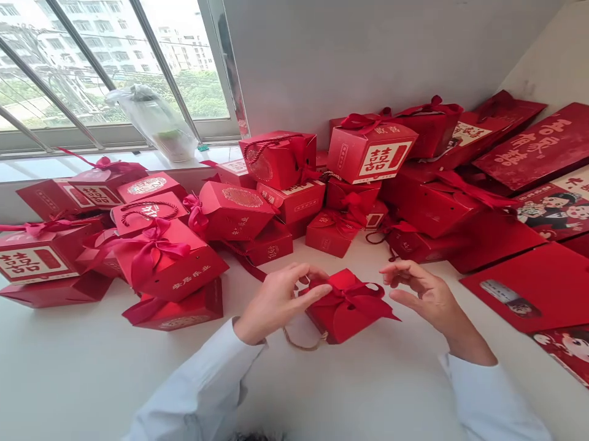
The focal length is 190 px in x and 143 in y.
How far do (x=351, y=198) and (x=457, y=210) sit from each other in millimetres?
157

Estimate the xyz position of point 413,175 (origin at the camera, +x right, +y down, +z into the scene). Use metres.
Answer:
(0.219, -0.111, 0.365)

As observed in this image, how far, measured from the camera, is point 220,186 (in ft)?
1.001

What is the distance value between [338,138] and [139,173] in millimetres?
396

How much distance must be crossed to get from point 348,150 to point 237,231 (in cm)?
24.4

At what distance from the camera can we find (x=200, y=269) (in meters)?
0.248

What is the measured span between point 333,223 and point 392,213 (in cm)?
14.7

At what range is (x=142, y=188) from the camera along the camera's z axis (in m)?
0.341

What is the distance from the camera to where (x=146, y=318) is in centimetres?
24.6

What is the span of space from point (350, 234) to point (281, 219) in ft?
0.440

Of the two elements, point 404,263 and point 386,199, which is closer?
point 404,263

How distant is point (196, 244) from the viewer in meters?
0.234

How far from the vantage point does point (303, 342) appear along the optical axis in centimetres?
29.6

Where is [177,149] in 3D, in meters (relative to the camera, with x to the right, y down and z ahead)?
(-0.267, -0.213, 0.434)

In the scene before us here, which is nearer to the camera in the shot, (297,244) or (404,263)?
(404,263)

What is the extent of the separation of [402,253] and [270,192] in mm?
317

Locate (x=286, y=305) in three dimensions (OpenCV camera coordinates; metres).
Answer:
(-0.010, 0.124, 0.214)

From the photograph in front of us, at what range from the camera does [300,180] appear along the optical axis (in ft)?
1.092

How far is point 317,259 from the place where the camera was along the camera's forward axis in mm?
422

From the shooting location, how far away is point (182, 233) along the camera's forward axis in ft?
0.833
